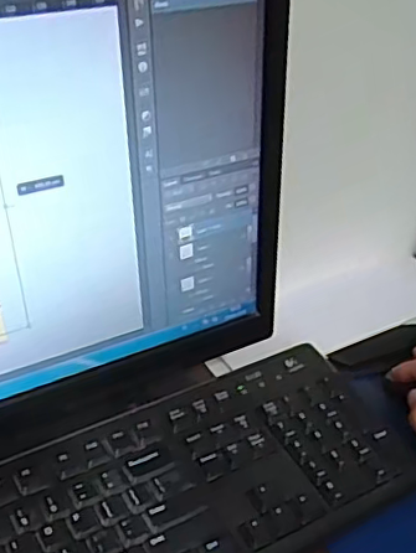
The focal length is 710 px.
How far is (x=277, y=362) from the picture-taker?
54.7 centimetres

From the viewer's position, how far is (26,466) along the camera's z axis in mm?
450

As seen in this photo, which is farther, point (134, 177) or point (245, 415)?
point (245, 415)

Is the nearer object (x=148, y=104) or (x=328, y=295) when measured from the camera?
(x=148, y=104)

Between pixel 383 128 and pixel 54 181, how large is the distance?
37.7 centimetres

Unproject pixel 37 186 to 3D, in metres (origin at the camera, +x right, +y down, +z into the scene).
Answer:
(-0.086, -0.045, 0.369)

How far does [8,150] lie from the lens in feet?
1.161

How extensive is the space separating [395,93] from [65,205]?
374 millimetres

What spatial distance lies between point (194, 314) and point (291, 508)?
5.58 inches

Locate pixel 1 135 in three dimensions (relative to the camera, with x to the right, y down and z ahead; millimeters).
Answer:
(-98, -66, 349)

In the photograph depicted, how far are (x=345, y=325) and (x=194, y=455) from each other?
259 millimetres

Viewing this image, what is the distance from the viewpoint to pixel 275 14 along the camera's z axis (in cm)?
39.5

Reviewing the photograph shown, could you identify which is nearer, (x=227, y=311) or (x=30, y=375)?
(x=30, y=375)

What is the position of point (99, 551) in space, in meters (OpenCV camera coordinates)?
(-0.065, 0.164, 0.409)

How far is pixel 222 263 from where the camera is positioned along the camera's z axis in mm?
456

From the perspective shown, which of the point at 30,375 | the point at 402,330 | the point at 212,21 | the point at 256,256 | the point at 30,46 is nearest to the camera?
the point at 30,46

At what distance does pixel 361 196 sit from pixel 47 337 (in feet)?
1.230

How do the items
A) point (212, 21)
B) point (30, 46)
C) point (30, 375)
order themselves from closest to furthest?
point (30, 46)
point (212, 21)
point (30, 375)

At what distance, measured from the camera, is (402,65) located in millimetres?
625

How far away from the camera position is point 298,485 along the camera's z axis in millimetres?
457

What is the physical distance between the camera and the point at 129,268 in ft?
1.376

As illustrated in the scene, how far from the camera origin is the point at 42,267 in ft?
1.277

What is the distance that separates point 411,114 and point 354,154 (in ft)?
0.197
